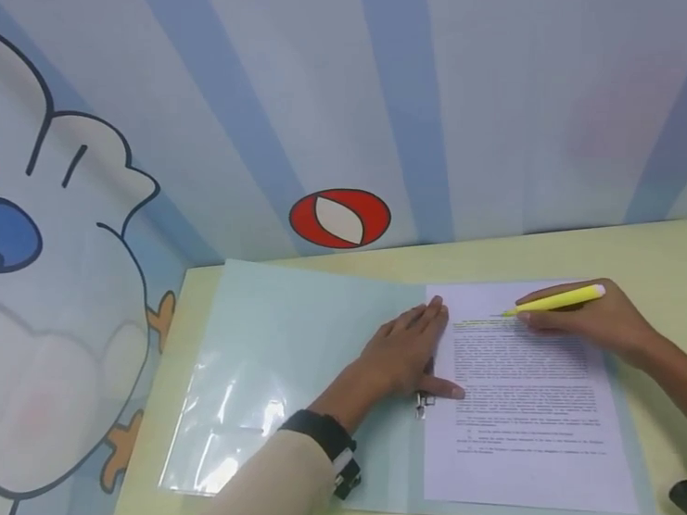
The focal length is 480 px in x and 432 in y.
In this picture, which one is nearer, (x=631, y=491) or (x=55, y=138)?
(x=631, y=491)

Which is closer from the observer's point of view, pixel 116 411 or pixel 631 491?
pixel 631 491

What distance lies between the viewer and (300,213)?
26.06 inches

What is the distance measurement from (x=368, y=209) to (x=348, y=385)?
277 millimetres

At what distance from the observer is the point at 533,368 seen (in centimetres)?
57.0

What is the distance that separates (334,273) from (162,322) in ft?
0.883

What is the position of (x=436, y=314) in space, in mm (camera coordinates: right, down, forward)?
(122, 82, 625)

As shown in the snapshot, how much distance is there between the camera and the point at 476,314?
63.1 cm

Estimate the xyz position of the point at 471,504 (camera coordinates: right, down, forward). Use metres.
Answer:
(0.134, 0.287, 0.500)

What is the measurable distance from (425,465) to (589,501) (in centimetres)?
16.6

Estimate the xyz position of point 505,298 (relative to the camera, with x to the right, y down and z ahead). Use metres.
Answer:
(0.220, 0.061, 0.641)

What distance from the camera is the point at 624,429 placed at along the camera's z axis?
0.506 metres

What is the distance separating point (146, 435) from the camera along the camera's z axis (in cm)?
63.9

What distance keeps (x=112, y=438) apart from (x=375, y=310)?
1.188 ft

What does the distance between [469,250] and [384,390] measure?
0.993 ft

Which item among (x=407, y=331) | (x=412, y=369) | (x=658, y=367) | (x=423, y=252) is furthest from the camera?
(x=423, y=252)

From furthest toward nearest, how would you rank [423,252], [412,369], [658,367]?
[423,252]
[412,369]
[658,367]

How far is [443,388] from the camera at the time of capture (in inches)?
22.07

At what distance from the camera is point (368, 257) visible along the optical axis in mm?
711

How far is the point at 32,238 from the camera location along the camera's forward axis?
476 millimetres

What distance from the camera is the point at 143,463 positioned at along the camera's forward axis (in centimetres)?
61.1

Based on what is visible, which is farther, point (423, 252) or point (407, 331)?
point (423, 252)

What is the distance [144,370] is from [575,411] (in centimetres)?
54.2
